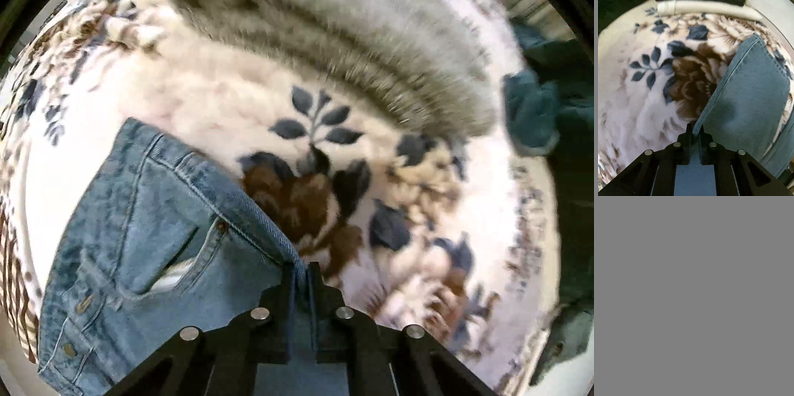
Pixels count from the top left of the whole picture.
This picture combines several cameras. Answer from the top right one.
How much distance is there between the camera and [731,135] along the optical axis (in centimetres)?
13.0

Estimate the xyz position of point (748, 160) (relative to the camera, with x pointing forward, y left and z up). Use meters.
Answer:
(0.053, -0.042, -0.049)

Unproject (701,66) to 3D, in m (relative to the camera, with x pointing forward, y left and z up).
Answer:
(0.157, -0.010, 0.056)

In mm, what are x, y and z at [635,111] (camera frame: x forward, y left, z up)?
(149, 116, -24)

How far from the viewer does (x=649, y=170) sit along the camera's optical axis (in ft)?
0.152

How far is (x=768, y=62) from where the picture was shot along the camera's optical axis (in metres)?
0.131

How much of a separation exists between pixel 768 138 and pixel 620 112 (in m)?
0.318

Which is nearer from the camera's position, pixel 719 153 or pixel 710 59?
pixel 719 153

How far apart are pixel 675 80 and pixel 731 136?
131mm

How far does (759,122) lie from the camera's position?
133 mm

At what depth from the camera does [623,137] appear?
148mm

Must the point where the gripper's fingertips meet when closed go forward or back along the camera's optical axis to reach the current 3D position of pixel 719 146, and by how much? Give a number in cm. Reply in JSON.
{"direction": "back", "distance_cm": 5.1}

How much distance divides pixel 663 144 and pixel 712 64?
0.172m

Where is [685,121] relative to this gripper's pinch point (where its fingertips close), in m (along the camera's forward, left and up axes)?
(0.024, 0.018, 0.003)

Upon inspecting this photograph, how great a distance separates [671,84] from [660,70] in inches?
1.41

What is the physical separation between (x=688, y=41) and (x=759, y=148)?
25.9cm

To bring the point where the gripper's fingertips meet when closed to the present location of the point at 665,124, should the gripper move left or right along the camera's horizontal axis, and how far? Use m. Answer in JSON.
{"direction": "left", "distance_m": 0.054}

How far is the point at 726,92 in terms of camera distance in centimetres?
12.8

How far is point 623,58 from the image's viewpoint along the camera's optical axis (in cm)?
15.1

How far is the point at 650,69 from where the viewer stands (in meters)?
0.155

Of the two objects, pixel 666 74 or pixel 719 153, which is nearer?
pixel 719 153

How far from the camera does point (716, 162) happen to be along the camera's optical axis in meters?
0.059

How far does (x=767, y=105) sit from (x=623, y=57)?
321mm

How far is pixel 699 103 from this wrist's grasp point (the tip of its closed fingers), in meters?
0.042

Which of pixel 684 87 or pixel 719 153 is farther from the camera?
pixel 684 87
